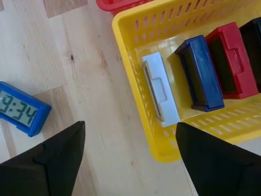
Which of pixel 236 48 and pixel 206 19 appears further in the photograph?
pixel 206 19

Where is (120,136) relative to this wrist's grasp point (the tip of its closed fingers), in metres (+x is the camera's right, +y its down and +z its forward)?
(-0.012, 0.022, 0.077)

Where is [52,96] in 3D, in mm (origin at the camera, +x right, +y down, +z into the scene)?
(-85, -2, 185)

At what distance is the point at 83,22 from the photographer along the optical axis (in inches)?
7.31

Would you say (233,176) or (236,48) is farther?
(236,48)

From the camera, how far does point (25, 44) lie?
0.18m

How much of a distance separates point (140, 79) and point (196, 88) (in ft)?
0.17

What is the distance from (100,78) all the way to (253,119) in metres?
0.14

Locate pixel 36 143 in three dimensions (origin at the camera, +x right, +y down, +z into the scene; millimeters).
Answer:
(-103, 50, 185)

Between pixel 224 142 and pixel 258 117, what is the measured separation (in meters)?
0.09

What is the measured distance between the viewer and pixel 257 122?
14.3cm

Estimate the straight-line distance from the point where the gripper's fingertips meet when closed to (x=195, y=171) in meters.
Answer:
0.04

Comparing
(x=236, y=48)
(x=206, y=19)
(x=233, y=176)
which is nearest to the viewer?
(x=233, y=176)

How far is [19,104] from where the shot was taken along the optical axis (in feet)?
0.57

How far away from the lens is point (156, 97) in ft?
0.50

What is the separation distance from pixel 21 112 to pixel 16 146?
43mm

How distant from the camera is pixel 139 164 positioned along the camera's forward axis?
187mm

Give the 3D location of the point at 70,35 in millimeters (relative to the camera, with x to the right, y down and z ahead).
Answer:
(-64, -67, 186)

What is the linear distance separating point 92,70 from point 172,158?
0.12m

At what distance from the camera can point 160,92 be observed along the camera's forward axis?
5.96 inches

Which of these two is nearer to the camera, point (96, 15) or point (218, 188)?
point (218, 188)

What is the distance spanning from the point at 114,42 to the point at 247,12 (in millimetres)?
134

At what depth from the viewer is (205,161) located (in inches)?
3.20

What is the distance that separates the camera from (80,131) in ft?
0.30

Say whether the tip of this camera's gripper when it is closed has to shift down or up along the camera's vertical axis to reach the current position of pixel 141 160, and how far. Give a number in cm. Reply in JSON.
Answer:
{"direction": "down", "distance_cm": 4.7}

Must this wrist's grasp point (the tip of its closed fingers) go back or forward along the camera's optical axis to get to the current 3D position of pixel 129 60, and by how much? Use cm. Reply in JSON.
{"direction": "forward", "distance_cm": 1.9}

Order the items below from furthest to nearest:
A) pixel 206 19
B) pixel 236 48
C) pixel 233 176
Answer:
pixel 206 19 > pixel 236 48 > pixel 233 176
